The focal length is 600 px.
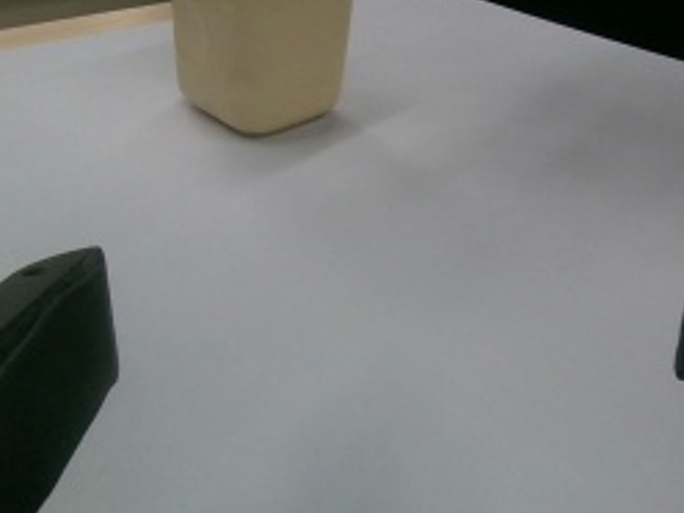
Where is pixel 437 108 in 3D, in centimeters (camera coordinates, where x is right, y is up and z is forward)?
(6.5, 10.1, 40.6)

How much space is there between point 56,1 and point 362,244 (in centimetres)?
154.0

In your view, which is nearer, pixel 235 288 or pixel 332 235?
pixel 235 288

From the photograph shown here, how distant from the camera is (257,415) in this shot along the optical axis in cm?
19.8

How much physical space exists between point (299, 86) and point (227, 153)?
0.056m

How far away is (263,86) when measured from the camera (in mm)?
320

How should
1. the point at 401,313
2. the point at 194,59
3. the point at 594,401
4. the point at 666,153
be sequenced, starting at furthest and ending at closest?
1. the point at 666,153
2. the point at 194,59
3. the point at 401,313
4. the point at 594,401

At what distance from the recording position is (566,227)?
309 mm

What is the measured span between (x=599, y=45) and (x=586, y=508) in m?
0.501

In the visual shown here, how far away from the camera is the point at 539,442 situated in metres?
0.203

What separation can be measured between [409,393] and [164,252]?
12.0 cm

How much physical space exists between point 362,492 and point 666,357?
14.1 centimetres

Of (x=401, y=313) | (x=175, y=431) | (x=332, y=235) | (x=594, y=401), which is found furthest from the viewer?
(x=332, y=235)

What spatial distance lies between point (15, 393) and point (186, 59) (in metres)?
0.307

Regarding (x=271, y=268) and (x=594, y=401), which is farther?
(x=271, y=268)

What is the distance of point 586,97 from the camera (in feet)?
1.491

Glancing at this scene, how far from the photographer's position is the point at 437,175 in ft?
1.103

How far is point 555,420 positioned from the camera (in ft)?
0.692

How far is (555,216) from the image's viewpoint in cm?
31.6

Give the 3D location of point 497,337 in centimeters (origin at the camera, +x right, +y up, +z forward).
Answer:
(6.2, -3.2, 24.0)

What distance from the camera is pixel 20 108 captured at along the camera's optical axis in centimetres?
34.1

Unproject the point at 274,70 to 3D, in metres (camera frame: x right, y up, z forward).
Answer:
(-0.037, 0.101, 0.317)
